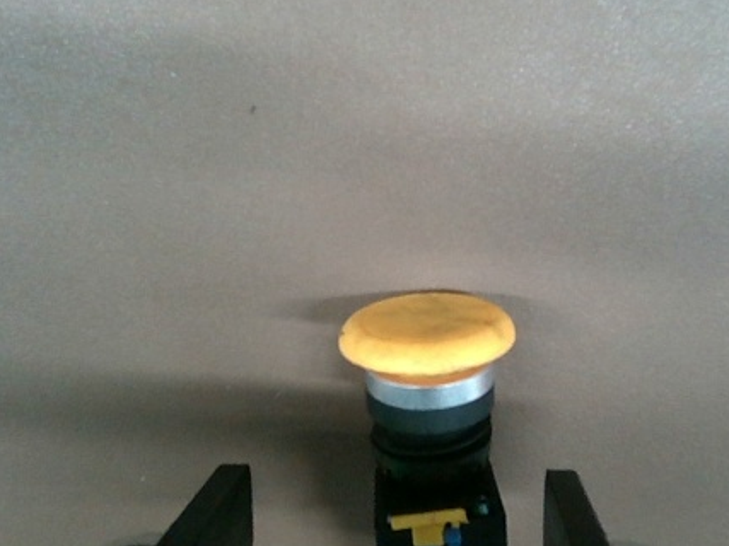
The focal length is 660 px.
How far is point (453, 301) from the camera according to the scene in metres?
0.152

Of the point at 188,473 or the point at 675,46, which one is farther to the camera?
the point at 188,473

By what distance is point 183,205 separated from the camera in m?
0.158

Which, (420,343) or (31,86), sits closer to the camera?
(420,343)

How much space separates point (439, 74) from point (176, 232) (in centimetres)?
7.1

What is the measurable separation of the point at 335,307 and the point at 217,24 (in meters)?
0.069

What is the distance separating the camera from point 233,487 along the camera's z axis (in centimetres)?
14.8

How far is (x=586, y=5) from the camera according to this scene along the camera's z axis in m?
0.143

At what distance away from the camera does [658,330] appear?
164mm

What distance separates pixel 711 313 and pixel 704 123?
0.049 meters

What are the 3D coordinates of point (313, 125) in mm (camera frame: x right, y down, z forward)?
(-11, -34, 152)

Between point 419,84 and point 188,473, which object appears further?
point 188,473

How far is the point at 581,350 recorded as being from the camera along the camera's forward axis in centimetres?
16.6

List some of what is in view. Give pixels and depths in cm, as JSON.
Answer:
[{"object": "rigid button", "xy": [431, 476], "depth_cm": 14.1}]

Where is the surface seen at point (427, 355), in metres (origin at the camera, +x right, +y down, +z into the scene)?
(0.013, 0.016, 0.130)

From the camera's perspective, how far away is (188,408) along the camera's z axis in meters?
0.173

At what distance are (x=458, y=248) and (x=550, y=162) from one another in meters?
0.030

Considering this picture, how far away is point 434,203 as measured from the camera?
15.7 cm
